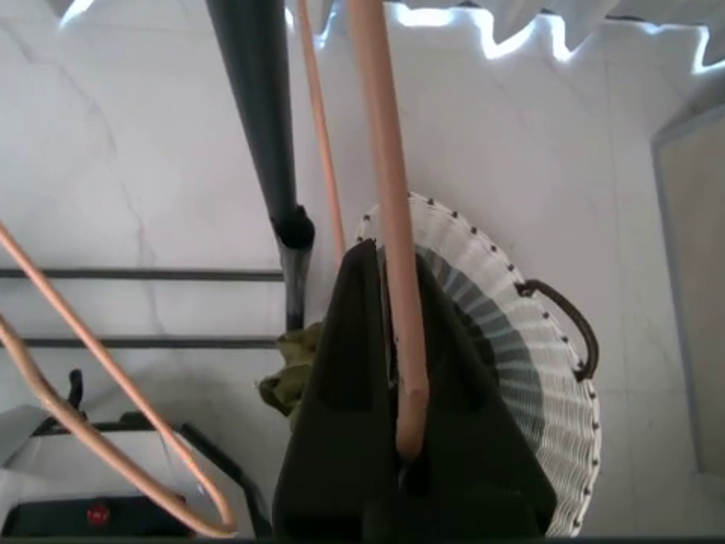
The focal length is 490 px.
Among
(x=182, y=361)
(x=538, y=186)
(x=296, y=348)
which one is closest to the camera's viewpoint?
(x=296, y=348)

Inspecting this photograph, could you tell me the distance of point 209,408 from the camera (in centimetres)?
100.6

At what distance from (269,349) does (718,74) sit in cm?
129.8

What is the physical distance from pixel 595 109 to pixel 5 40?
4.539 feet

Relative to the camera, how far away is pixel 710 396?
108.5cm

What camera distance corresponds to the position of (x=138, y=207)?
104.5 centimetres

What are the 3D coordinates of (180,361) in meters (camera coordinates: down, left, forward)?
(0.189, 0.383, 1.011)

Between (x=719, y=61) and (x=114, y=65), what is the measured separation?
1.46 m

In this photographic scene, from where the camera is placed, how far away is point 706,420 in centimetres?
109.4

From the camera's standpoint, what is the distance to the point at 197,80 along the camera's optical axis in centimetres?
109.9

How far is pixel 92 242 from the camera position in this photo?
102.3 centimetres

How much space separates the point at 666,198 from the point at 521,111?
0.40m

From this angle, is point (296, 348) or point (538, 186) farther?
point (538, 186)

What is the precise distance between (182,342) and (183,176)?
14.34 inches

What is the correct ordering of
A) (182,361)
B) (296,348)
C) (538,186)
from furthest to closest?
(538,186), (182,361), (296,348)

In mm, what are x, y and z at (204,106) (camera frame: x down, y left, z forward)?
(-374, 358, 1094)

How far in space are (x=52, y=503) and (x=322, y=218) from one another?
70.8cm

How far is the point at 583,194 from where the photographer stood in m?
1.18

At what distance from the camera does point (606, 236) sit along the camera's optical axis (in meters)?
1.17

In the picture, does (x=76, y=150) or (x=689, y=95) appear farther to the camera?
(x=689, y=95)

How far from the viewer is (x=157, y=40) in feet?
3.60

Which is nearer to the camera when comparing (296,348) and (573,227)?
(296,348)

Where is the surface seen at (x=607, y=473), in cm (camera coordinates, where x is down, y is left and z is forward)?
(44.2, -53.6, 109.3)
